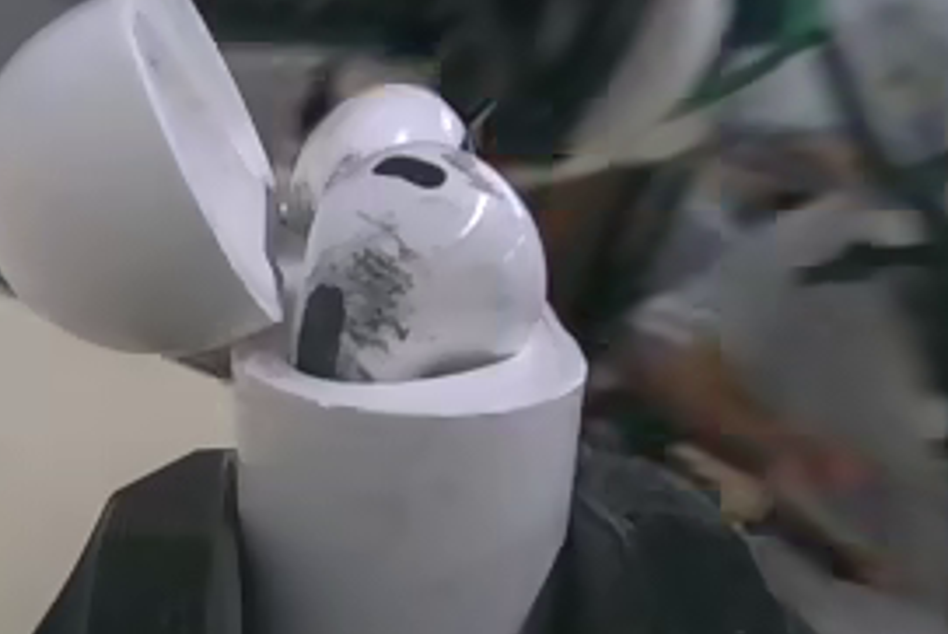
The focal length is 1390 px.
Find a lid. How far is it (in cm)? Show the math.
Location: (106, 169)
Edge pixels: (44, 31), (203, 350)
Size in the image = √((203 - 44)² + (350 - 31)²) = 356 px
Physical size ≈ 2.0 cm
Depth = focal length · physical size / size in the image = 1390 · 2.0 / 356 = 7.8 cm
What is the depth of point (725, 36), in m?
0.217
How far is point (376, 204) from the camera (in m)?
0.076
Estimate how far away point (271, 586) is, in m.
0.081
